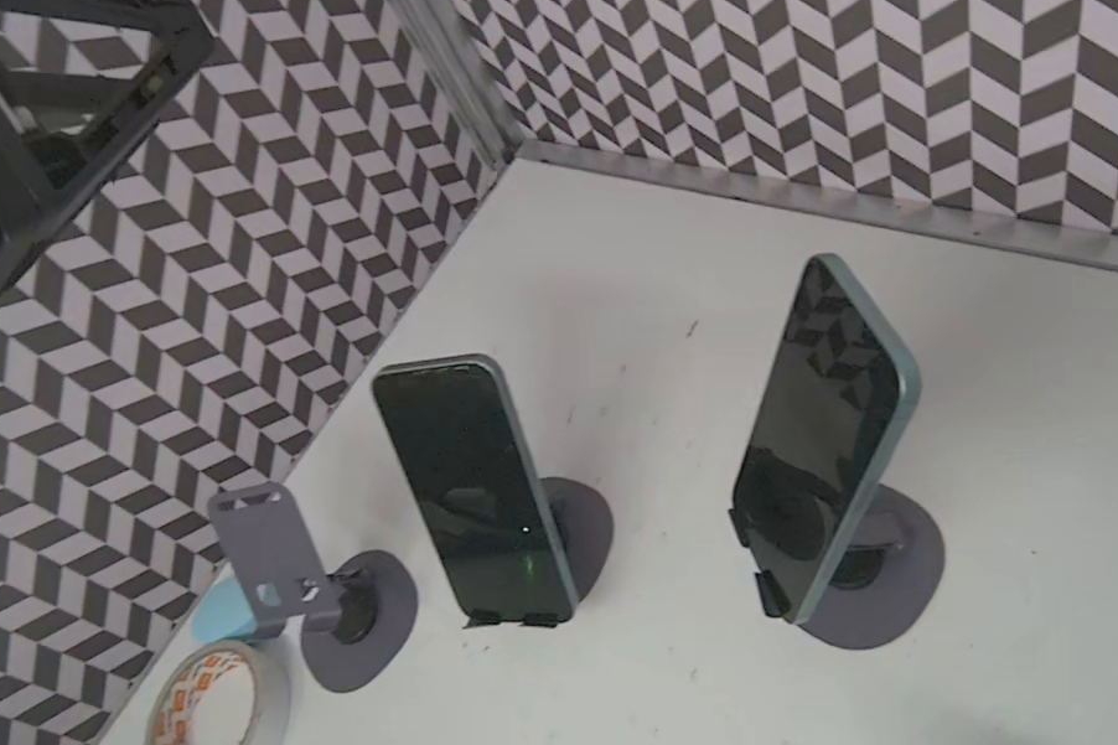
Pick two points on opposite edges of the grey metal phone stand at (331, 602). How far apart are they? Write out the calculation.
Real size ≈ 13.3 cm
Edge pixels: (211, 518), (398, 648)
Size in pixels = sqrt((398 - 211)^2 + (648 - 518)^2) = 228 px
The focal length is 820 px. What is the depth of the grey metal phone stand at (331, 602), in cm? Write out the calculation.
Depth = focal length * real size / size in pixels = 820 * 13.3 / 228 = 47.8 cm
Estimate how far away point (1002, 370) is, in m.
0.44
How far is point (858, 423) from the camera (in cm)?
29.2
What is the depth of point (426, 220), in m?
0.75
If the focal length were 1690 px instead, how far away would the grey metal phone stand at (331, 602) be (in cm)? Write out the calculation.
Depth = focal length * real size / size in pixels = 1690 * 13.3 / 228 = 98.6 cm
